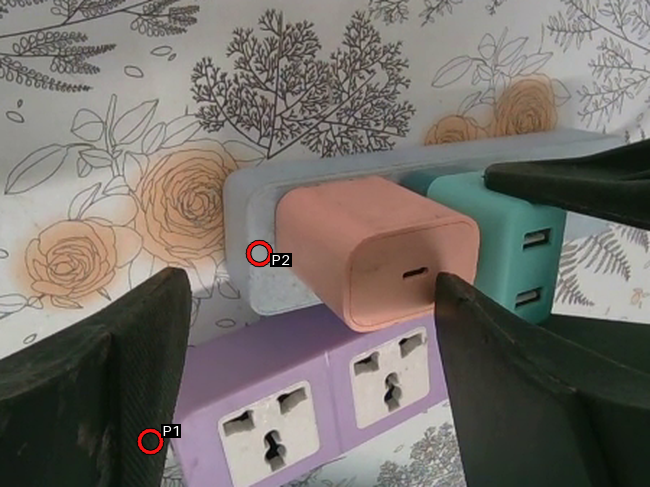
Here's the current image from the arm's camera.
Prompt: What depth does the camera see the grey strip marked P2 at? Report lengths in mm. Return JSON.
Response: {"value_mm": 173}

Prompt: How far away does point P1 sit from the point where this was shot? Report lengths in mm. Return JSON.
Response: {"value_mm": 117}

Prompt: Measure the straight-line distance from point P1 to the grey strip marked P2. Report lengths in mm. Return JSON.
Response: {"value_mm": 69}

